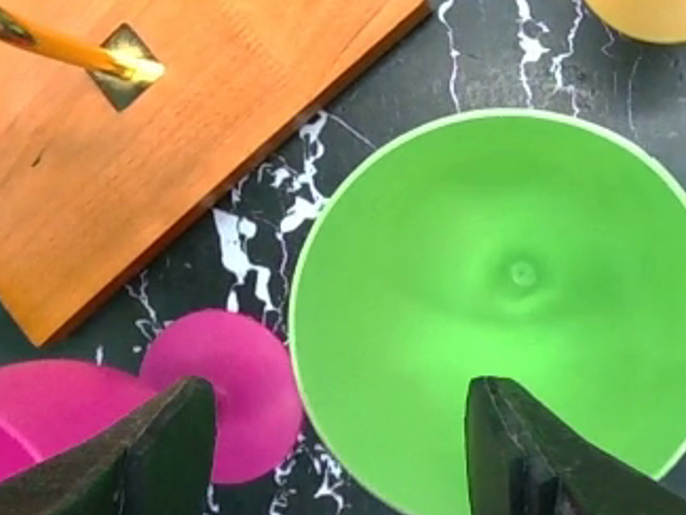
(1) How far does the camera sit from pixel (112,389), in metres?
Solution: 0.229 m.
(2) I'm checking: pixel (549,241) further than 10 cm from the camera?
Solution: yes
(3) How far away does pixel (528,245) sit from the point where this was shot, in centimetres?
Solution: It's 22.1 cm away.
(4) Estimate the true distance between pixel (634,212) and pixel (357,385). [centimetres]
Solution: Looks like 7.0 cm.
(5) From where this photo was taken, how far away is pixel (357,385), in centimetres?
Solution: I'd say 18.1 cm.
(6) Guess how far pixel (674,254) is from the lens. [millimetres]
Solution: I'd say 164 mm.
